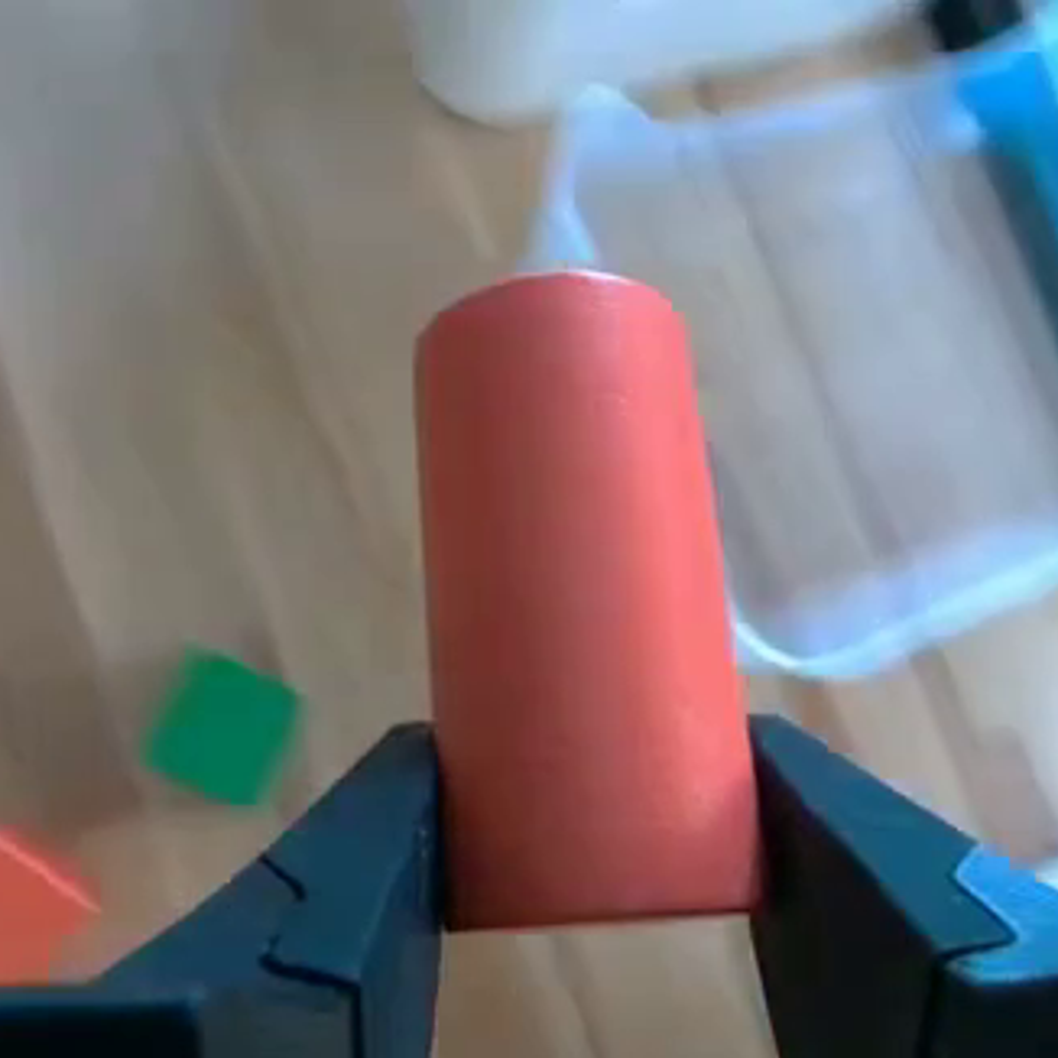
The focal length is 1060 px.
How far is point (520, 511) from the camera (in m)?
0.097
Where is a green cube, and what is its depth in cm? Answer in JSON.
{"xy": [228, 715], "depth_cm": 24.5}
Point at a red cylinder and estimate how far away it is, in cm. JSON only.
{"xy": [589, 696], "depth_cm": 9.0}
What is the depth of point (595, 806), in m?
0.087
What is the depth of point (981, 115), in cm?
34.8
